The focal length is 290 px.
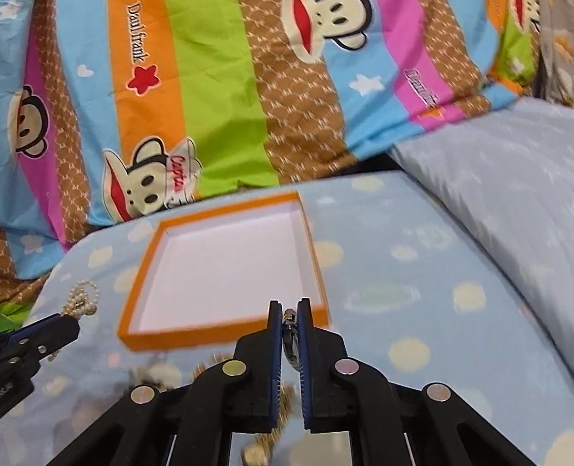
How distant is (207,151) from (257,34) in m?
0.256

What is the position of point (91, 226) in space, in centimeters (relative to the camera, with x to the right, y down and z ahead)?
(-40.0, -1.6, 51.0)

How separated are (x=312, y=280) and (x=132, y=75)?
20.13 inches

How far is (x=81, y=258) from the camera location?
1.399 ft

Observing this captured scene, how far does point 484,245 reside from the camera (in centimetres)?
27.0

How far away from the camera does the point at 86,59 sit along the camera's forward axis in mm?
418

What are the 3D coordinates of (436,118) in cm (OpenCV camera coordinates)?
(28.1, -21.6, 47.4)

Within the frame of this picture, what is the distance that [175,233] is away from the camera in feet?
1.371

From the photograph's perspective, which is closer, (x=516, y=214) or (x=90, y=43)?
(x=516, y=214)

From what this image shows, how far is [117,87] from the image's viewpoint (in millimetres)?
455

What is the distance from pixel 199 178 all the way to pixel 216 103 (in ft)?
0.465

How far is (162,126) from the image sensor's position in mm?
488

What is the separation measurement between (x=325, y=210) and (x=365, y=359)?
227mm

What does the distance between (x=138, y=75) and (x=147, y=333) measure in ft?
1.582

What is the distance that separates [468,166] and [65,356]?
59.2cm

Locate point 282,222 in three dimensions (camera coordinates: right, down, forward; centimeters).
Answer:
(-0.6, -1.4, 39.5)

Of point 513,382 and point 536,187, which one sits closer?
point 513,382

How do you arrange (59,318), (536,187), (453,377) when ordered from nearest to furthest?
(59,318) < (453,377) < (536,187)

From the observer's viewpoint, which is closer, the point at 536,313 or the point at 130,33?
the point at 536,313

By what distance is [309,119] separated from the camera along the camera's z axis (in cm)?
50.4

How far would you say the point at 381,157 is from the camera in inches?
19.82

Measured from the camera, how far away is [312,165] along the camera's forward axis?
50.6 cm

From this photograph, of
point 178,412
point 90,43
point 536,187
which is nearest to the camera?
point 178,412
